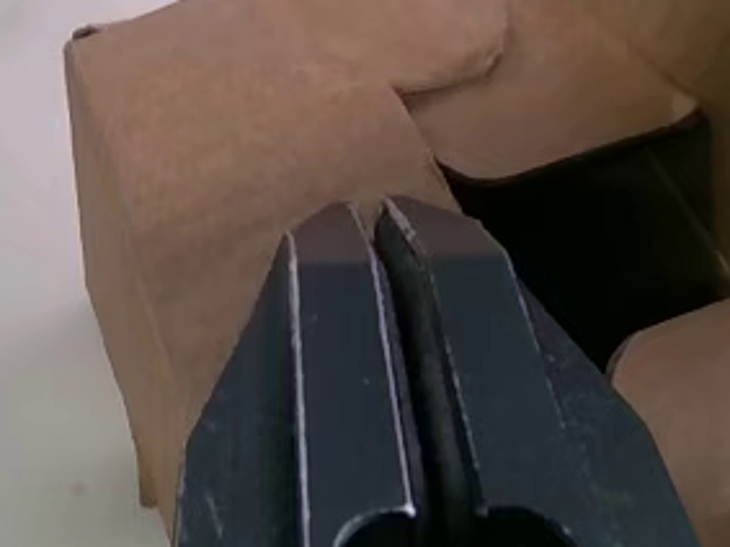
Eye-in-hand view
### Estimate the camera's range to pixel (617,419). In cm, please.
7.0 cm, roughly.

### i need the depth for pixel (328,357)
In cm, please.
The depth is 7.0 cm.

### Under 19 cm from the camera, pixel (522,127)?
yes

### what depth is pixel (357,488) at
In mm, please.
I'd estimate 62 mm.

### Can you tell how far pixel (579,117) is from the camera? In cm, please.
It's 12.2 cm away.

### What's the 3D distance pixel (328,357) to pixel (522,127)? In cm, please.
That's roughly 5.9 cm.

